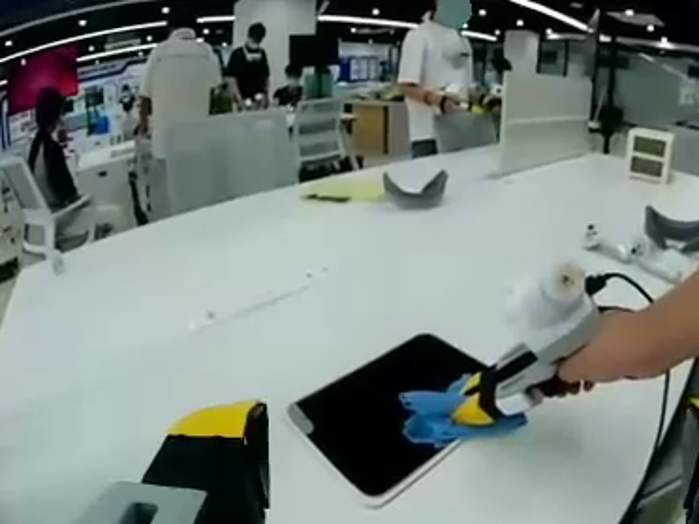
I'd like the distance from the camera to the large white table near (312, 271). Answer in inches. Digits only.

29.5

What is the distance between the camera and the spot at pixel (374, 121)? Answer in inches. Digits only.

188.1

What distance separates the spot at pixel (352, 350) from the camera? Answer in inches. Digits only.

21.1

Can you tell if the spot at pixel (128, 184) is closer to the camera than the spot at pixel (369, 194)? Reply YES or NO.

NO

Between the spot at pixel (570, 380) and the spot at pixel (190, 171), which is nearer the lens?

spot at pixel (570, 380)

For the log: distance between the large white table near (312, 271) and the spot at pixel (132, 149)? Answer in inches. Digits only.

97.5

